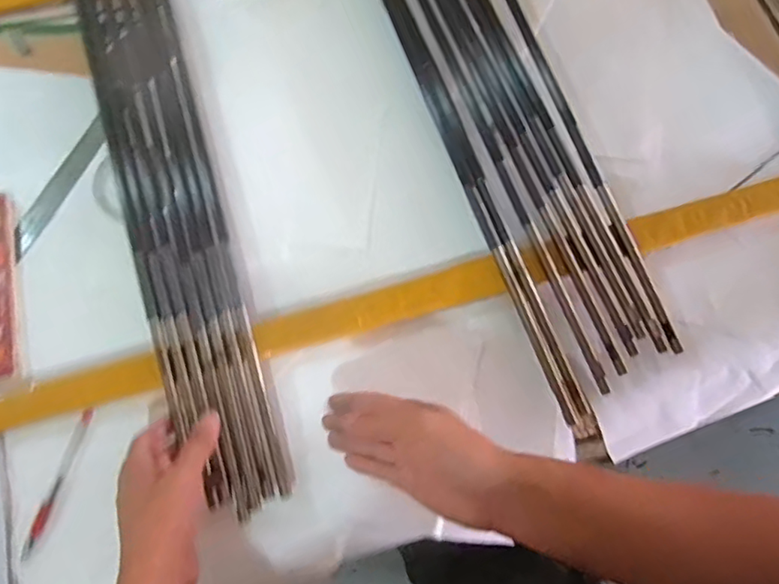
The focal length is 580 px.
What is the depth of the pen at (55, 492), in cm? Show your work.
Edges: (90, 409), (24, 559)
True size parallel to the image plane ≈ 15.2 cm
Size in the image = √((90 - 24)² + (559 - 409)²) = 164 px
Distance from the camera = focal length · true size / size in the image = 580 · 15.2 / 164 = 53.8 cm
